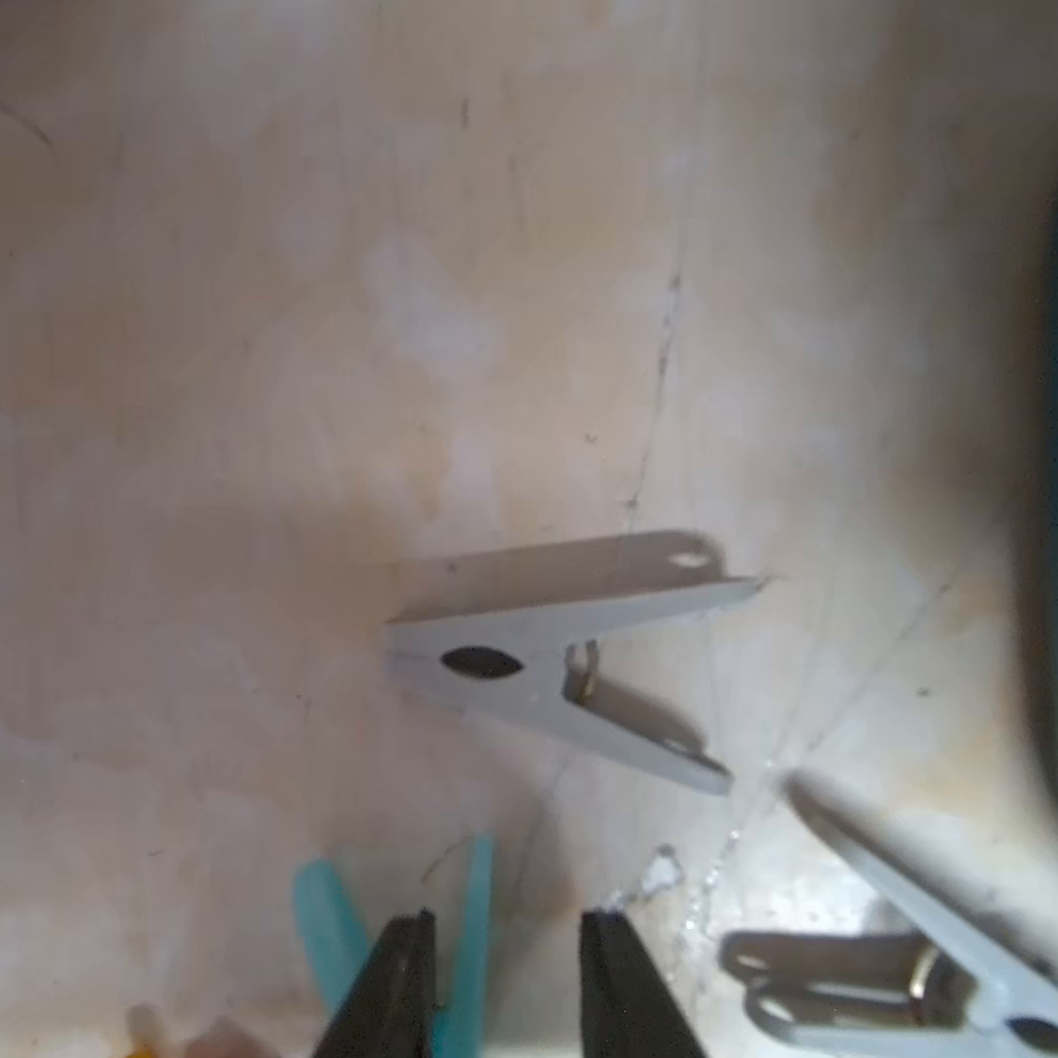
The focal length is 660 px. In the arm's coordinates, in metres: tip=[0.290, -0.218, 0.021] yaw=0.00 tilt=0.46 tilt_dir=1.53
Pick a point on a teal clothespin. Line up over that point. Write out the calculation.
Teal clothespin: at (457, 1012)
Spot straight below the gripper: (497, 909)
Offset right in the image ~ -0.007 m
Offset up in the image ~ -0.014 m
Image right, in the arm's axes = (cos(yaw), sin(yaw)) = (cos(0.00), sin(0.00)) = (1.000, 0.000)
Image up, in the arm's axes = (-sin(yaw), cos(yaw)) = (0.000, 1.000)
Move = offset right * image right + offset up * image up = -0.007 * (1.000, 0.000) + (-0.014) * (0.000, 1.000) = (-0.007, -0.014) m
New position = tip + move = (0.290, -0.218) + (-0.007, -0.014) = (0.283, -0.232) m
Distance to move = sqrt((-0.007)**2 + (-0.014)**2) = 0.016 m
Lined up before moving (within 0.02 m)? 0.016 < 0.02, so yes
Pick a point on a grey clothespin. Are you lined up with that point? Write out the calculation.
Grey clothespin: at (558, 661)
Spot straight below the gripper: (497, 909)
Offset right in the image ~ 0.009 m
Offset up in the image ~ 0.039 m
Image right, in the arm's axes = (cos(yaw), sin(yaw)) = (cos(0.00), sin(0.00)) = (1.000, 0.000)
Image up, in the arm's axes = (-sin(yaw), cos(yaw)) = (0.000, 1.000)
Move = offset right * image right + offset up * image up = 0.009 * (1.000, 0.000) + 0.039 * (0.000, 1.000) = (0.009, 0.039) m
New position = tip + move = (0.290, -0.218) + (0.009, 0.039) = (0.299, -0.179) m
Distance to move = sqrt(0.009**2 + 0.039**2) = 0.040 m
Lined up (within 0.02 m)? 0.040 >= 0.02, so no
